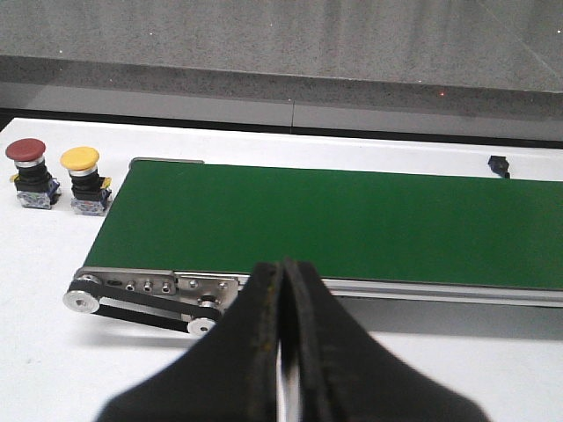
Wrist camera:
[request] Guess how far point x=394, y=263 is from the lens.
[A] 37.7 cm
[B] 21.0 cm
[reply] [A] 37.7 cm
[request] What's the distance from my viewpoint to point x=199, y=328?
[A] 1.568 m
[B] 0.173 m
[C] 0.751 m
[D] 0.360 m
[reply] [D] 0.360 m
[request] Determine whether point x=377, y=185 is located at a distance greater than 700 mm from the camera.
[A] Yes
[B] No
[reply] [B] No
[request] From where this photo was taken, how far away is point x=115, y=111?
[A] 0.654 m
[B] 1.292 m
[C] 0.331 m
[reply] [A] 0.654 m
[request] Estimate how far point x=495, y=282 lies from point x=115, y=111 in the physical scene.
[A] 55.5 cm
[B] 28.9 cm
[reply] [A] 55.5 cm
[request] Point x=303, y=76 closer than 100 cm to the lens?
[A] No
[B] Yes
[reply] [B] Yes
